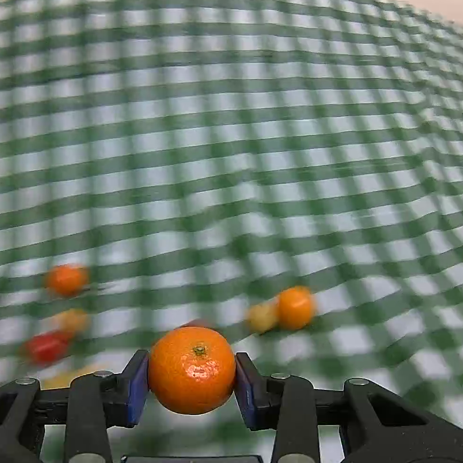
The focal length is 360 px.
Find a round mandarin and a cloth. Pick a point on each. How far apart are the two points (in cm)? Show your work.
Round mandarin: pixel (192, 364), depth ≈ 12.2 cm
Cloth: pixel (218, 141), depth ≈ 48.8 cm
Gap across the image ≈ 22.9 cm
Depth gap = 48.8 − 12.2 = 36.6 cm
Distance = √(gap across the image² + depth gap²) = √(22.9² + 36.6²) = 43.2 cm
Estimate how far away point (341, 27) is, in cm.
50.2
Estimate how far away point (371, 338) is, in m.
0.293
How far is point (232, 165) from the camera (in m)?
0.476
